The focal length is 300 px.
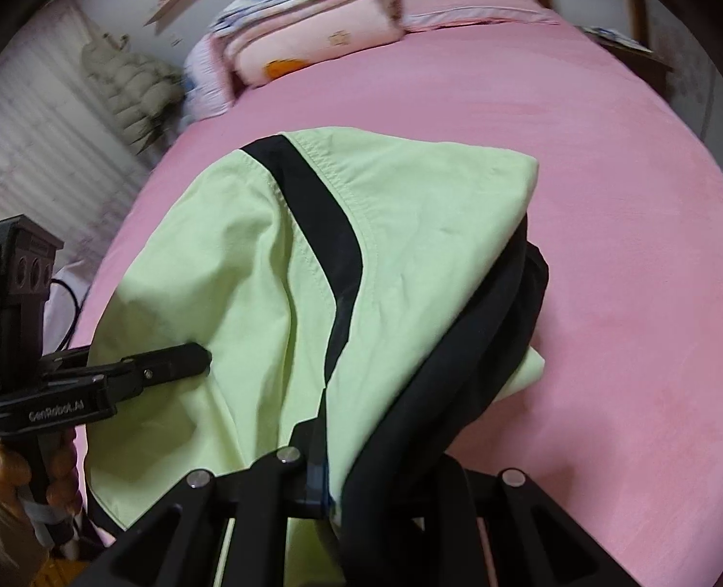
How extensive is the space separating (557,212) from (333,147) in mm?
257

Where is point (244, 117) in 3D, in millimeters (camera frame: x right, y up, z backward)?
(-371, 582, -787)

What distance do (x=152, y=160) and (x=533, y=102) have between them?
2231 millimetres

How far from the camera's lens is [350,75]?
66.4 cm

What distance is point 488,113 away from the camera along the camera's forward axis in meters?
0.394

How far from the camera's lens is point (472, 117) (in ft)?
1.314

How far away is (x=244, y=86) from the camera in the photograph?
1.009 metres

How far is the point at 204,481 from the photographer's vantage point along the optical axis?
5.8cm

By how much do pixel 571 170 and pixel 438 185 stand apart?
31.7cm

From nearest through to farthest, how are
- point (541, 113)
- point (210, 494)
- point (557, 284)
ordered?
point (210, 494) → point (557, 284) → point (541, 113)

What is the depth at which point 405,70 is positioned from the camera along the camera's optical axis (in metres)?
0.577

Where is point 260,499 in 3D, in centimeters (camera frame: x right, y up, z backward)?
(-2.4, -4.7, -5.4)

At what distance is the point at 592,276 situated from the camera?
0.222m

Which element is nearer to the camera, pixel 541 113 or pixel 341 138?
pixel 341 138

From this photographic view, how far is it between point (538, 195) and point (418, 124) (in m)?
0.246

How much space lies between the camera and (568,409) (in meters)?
0.180

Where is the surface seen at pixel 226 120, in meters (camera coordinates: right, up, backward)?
(-0.483, 0.645, -0.867)

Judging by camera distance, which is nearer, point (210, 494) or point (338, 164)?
point (210, 494)

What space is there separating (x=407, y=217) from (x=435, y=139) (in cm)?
35.3

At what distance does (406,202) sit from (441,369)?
0.080m

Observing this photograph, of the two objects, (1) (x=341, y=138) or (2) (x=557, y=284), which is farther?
(2) (x=557, y=284)

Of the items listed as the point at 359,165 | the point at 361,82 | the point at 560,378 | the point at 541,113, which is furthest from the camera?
the point at 361,82

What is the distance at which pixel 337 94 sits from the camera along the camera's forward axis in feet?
1.991
